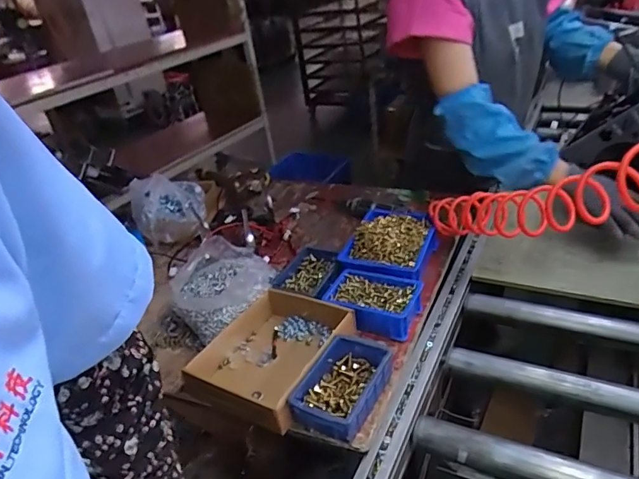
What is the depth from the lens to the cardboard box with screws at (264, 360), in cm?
75.8
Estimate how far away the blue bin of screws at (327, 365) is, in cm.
67.9
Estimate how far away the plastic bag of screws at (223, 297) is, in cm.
87.6
